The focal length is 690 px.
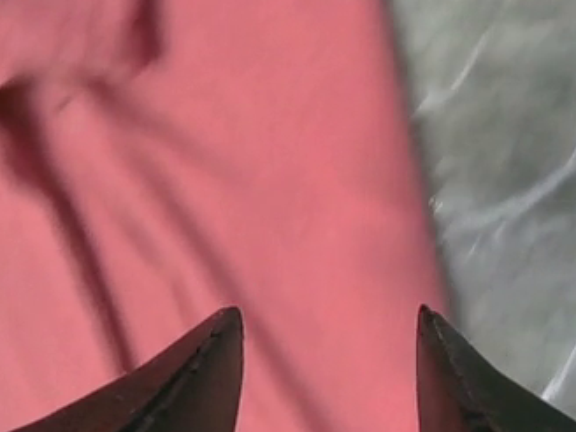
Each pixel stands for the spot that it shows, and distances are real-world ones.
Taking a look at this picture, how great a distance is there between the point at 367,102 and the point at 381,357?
0.257 ft

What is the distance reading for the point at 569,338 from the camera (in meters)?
0.183

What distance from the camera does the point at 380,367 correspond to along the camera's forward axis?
0.686ft

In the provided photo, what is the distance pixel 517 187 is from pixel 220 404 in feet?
0.311

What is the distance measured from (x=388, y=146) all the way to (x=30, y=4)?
110 millimetres

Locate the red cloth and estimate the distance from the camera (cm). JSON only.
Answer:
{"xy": [127, 176], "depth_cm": 21.5}

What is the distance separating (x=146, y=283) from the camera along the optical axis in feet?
0.751

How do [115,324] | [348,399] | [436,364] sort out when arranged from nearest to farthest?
[436,364] < [348,399] < [115,324]

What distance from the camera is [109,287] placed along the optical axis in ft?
0.773

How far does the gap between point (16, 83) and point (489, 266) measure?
0.150m

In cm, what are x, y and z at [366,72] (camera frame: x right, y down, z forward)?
(2.0, -3.6, 17.5)

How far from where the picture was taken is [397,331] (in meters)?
0.202

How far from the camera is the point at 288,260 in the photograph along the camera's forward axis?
206 millimetres

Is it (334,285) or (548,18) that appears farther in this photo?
(334,285)

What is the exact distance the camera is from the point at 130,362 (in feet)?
0.806

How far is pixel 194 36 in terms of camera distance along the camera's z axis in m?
0.189

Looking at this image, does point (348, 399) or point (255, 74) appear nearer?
point (255, 74)

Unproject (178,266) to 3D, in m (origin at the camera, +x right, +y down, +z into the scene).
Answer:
(-0.034, 0.016, 0.222)
